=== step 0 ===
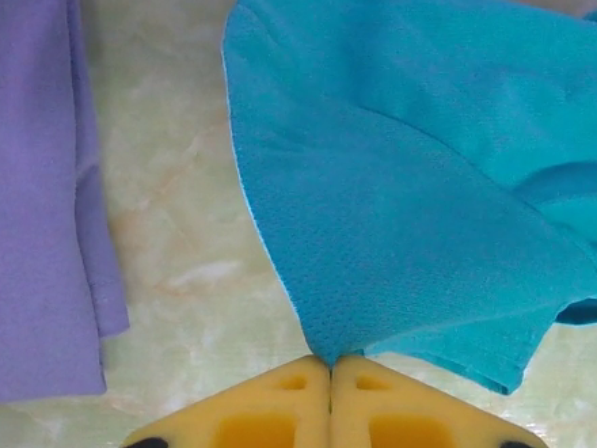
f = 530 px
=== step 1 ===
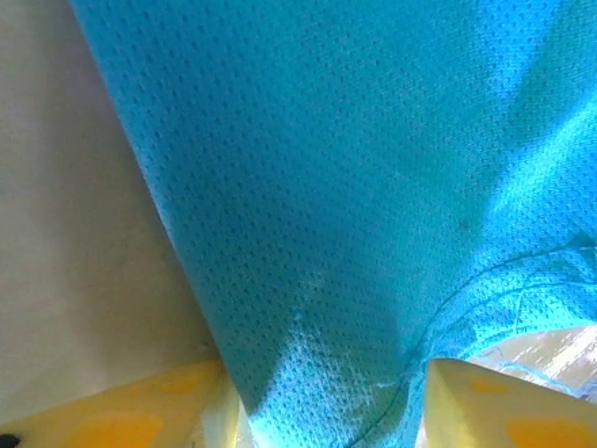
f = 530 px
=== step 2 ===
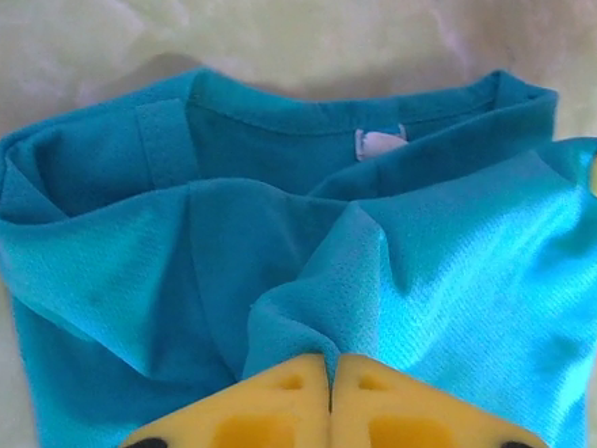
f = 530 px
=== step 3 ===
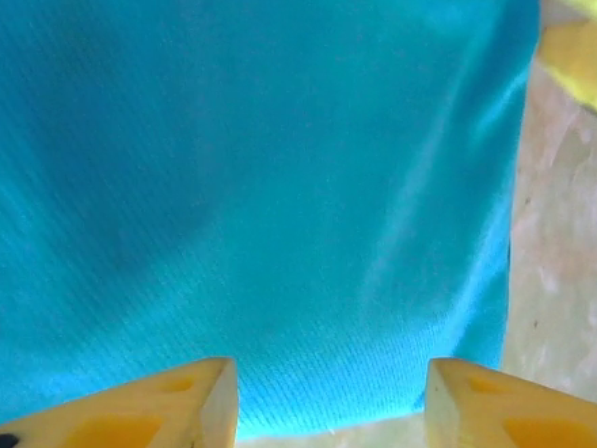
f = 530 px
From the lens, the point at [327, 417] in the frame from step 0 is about 0.07m away.
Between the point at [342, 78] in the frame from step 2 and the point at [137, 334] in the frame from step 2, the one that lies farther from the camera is the point at [342, 78] in the frame from step 2.
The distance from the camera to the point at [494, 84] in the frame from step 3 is 0.20m.
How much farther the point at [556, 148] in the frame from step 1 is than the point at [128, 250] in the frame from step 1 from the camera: 0.03m.
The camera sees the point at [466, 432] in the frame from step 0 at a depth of 0.07m.
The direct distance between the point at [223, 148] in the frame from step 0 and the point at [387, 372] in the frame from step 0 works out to 0.16m.
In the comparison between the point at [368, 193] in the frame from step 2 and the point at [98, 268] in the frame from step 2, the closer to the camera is the point at [98, 268] in the frame from step 2.
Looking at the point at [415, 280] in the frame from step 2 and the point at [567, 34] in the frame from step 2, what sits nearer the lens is the point at [415, 280] in the frame from step 2.
